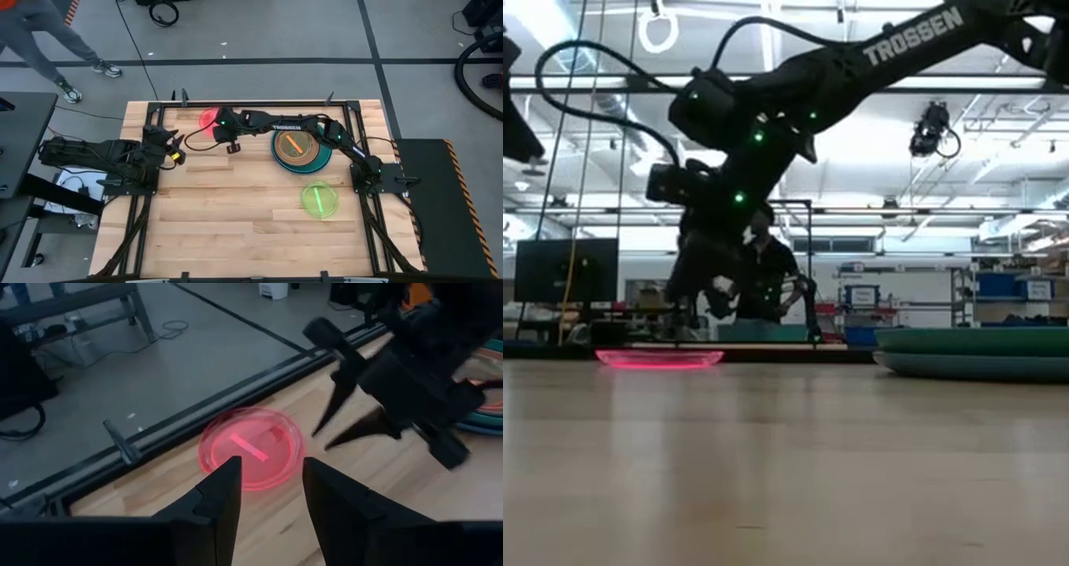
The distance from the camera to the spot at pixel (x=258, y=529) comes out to 1.0 ft.
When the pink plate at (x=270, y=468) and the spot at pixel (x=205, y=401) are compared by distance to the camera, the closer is the pink plate at (x=270, y=468).
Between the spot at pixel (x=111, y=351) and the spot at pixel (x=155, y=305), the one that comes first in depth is the spot at pixel (x=111, y=351).
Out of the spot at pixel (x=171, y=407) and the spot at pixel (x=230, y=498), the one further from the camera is the spot at pixel (x=171, y=407).
